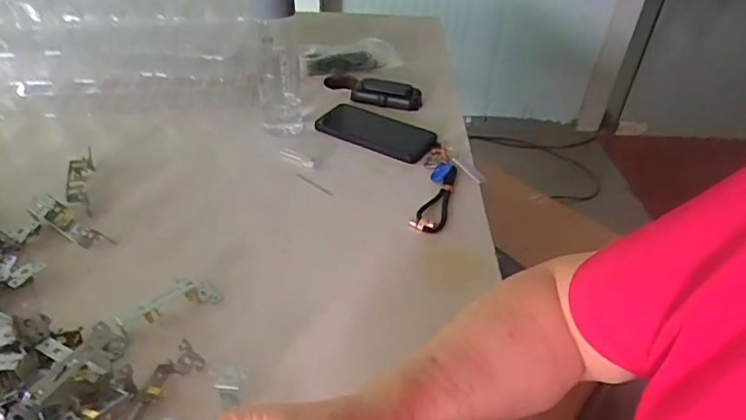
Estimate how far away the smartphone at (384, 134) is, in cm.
72.6
